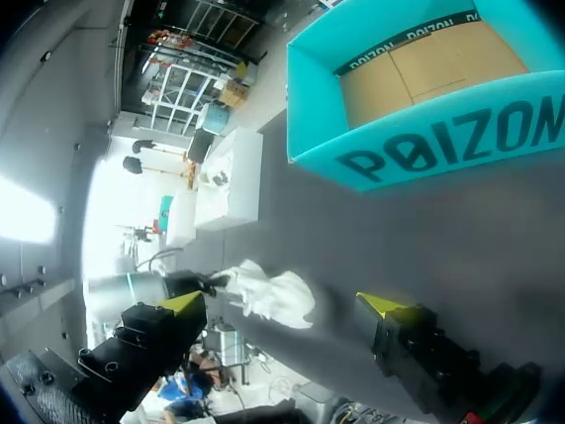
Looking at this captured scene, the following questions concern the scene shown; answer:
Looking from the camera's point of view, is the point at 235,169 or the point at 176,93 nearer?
the point at 235,169

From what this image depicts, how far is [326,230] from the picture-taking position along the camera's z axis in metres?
0.39

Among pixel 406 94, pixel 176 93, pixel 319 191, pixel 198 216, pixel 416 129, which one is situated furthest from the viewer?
pixel 176 93

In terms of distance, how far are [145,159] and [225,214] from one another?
4793 millimetres

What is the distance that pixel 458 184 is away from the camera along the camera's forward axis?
205 millimetres

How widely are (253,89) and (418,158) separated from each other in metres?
3.27

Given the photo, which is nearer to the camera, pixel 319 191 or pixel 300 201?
pixel 319 191

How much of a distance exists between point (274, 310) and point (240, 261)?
336 mm

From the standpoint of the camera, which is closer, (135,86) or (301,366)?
(301,366)

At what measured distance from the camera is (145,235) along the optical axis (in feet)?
5.31

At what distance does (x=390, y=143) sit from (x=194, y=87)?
15.053ft

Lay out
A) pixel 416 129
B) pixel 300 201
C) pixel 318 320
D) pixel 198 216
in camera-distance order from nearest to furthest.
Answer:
pixel 416 129 → pixel 318 320 → pixel 300 201 → pixel 198 216

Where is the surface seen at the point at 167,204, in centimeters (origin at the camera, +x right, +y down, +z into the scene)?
(-107.5, -7.8, 175.4)

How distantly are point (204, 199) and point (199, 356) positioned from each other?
2658mm

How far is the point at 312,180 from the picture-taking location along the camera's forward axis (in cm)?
44.3

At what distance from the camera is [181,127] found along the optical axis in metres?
4.54

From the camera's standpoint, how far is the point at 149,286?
1.131ft

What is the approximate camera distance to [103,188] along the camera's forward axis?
3.41m

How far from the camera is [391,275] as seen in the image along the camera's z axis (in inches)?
10.70

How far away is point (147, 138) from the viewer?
4081 mm

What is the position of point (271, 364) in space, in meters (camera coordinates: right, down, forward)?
(-0.104, 1.435, 1.600)

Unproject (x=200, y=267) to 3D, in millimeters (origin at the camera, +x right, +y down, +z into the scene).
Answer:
(-443, 298, 1038)

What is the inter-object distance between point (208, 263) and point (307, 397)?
0.93 meters
